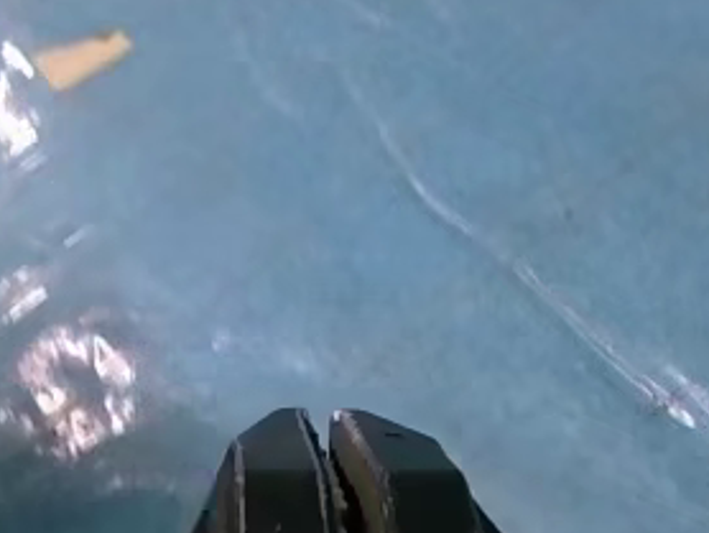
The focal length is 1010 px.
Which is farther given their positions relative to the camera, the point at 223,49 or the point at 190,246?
the point at 223,49

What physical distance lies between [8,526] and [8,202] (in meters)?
0.09

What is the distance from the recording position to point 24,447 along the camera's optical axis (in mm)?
180

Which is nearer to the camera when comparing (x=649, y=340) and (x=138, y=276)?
(x=649, y=340)

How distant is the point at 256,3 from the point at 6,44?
0.264ft

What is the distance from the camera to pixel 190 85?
24.2 centimetres

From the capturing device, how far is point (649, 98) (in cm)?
19.7

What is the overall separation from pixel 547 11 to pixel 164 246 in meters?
0.09

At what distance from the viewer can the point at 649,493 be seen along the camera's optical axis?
14.3 cm

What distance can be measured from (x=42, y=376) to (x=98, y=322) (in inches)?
0.61

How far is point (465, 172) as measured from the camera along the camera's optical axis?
19.6 centimetres

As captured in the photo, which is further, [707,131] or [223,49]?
[223,49]

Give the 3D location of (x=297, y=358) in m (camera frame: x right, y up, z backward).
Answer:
(-0.010, -0.016, -0.180)

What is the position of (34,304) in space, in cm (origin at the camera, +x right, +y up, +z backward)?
(-6.7, -0.8, -20.6)

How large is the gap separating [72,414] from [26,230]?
0.06 meters

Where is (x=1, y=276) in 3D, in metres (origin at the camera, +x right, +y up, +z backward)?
(-0.078, -0.002, -0.218)

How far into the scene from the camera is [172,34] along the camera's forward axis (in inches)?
10.23

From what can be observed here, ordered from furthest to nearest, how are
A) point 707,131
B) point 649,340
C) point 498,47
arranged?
point 498,47, point 707,131, point 649,340

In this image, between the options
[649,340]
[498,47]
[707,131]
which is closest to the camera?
[649,340]

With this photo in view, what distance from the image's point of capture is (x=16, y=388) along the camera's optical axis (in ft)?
0.62

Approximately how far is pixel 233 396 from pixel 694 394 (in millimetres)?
74

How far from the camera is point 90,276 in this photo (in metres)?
0.21

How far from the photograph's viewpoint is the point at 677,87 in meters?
0.20
